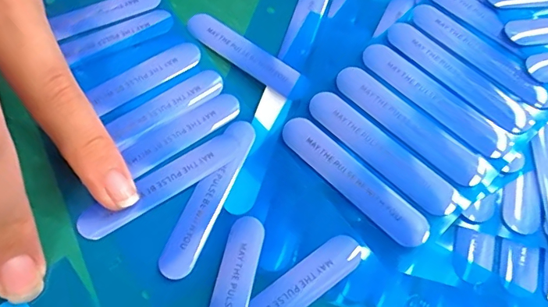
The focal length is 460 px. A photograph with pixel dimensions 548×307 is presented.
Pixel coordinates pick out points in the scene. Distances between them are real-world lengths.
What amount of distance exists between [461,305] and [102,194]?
0.335ft

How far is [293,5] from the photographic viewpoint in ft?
0.56

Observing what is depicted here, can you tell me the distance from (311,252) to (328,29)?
81 millimetres

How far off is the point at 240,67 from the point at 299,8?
33 mm

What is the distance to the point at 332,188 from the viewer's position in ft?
0.44

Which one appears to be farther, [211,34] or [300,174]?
[211,34]

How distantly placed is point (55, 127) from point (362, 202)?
8.7 centimetres

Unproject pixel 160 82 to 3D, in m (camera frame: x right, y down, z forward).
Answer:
(-0.037, -0.024, 0.152)

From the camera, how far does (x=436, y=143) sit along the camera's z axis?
0.437 ft

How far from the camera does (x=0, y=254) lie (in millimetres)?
116

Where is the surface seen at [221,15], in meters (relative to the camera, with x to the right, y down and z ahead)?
(-0.019, -0.050, 0.168)

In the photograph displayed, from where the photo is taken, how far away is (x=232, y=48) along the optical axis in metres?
0.16

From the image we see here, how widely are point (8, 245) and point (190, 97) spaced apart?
0.07m

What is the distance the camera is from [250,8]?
17.0 centimetres

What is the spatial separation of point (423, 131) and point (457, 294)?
4.6cm

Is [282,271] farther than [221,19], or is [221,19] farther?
[221,19]

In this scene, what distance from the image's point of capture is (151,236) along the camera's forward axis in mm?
133

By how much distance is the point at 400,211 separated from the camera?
0.413 feet

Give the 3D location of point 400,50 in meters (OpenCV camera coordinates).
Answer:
(0.040, -0.033, 0.147)

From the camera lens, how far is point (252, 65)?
6.13 inches

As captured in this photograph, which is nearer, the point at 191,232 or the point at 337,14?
the point at 191,232
